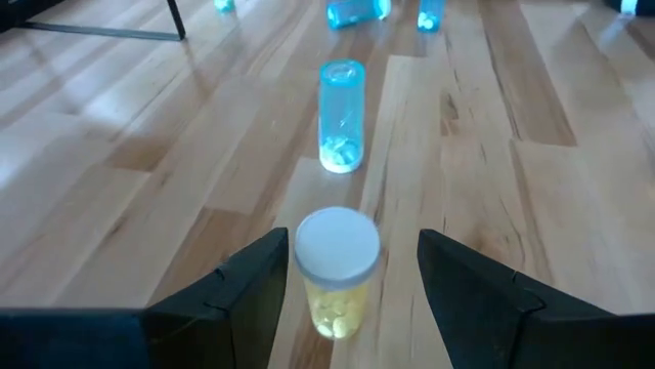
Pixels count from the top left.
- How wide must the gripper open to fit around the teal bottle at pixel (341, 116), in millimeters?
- 24 millimeters
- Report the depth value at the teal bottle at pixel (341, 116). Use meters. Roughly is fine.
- 0.17 meters
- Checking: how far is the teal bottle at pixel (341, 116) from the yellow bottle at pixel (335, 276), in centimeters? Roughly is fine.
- 10 centimeters
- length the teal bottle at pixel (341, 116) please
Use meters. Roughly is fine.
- 0.06 meters
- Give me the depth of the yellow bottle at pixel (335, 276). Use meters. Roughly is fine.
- 0.09 meters
